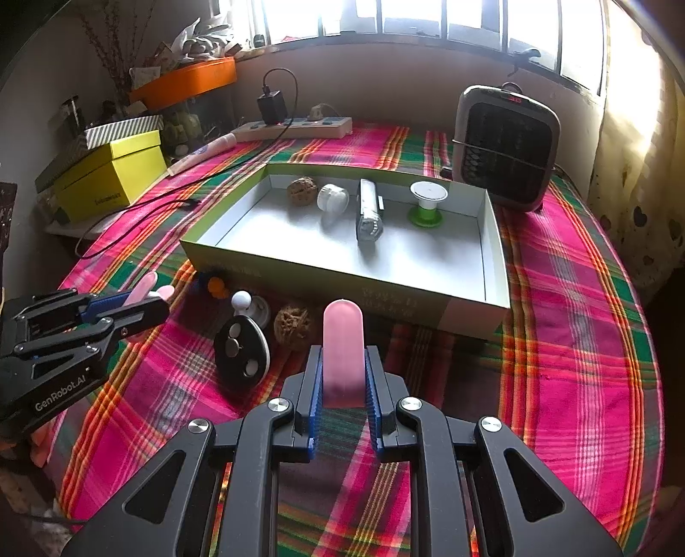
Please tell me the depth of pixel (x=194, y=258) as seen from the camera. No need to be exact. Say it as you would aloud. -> nineteen centimetres
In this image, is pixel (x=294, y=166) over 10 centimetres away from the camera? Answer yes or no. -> yes
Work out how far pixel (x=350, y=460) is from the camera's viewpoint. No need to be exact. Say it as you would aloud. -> eleven centimetres
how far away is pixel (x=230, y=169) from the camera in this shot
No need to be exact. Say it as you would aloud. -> thirty-six centimetres
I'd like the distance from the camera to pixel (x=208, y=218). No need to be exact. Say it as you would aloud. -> twenty-one centimetres
